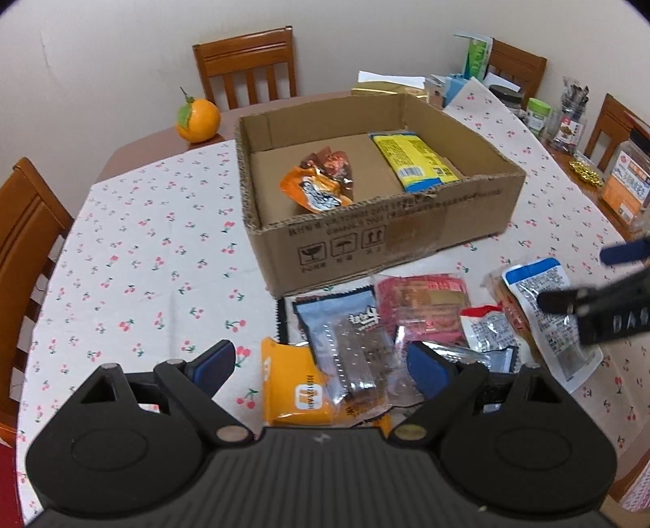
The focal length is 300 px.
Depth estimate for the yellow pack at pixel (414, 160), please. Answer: I'd say 31.7 cm.
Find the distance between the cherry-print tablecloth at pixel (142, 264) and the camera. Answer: Depth: 28.5 cm.
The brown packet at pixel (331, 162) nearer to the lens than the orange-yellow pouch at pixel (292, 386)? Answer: No.
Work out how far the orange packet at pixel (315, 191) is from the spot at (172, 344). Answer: I get 18.7 cm.
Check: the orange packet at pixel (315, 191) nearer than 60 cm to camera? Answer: Yes.
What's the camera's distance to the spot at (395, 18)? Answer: It's 93.5 cm away.
